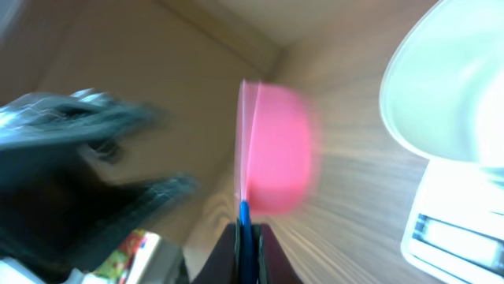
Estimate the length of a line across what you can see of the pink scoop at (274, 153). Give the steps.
Physical span: about 5.5 cm
Opposite edges: (274, 85), (274, 213)
Span in the image = 213 - 85 = 128 px
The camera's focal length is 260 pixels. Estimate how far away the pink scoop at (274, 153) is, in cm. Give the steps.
Depth = focal length * physical span / span in the image = 260 * 5.5 / 128 = 11.2 cm
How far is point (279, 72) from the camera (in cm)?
83.8
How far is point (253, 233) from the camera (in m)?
0.086
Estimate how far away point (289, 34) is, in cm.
82.7
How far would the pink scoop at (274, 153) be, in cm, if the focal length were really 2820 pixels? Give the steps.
Depth = focal length * physical span / span in the image = 2820 * 5.5 / 128 = 121.2 cm
